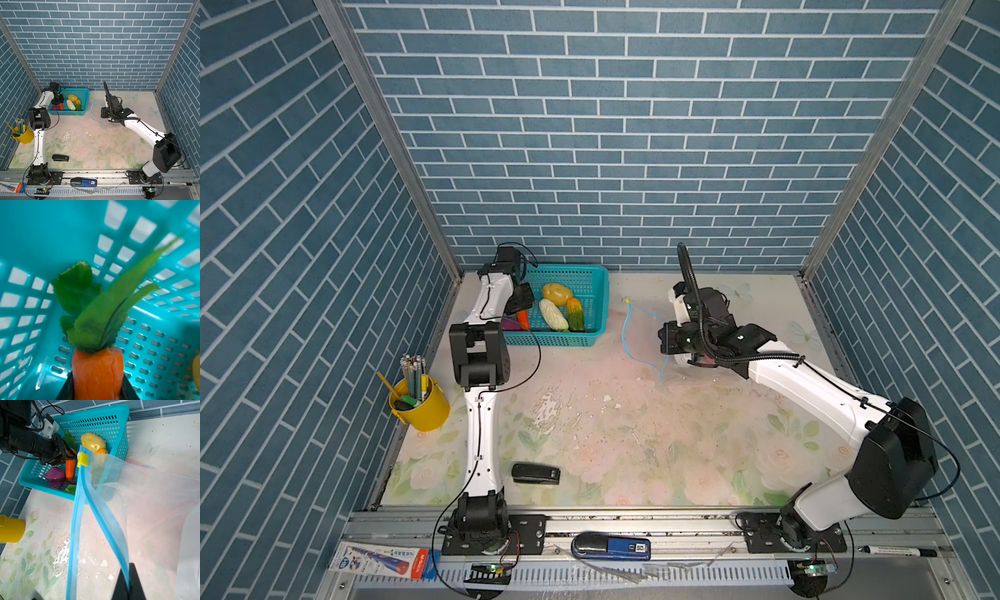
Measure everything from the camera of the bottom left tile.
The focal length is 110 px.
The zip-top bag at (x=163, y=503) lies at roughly 26 centimetres from the camera.
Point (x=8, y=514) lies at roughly 62 centimetres from the camera.
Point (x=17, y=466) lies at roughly 62 centimetres from the camera.
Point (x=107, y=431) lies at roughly 38 centimetres from the camera.
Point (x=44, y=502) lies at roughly 53 centimetres from the camera.
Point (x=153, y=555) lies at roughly 24 centimetres from the camera.
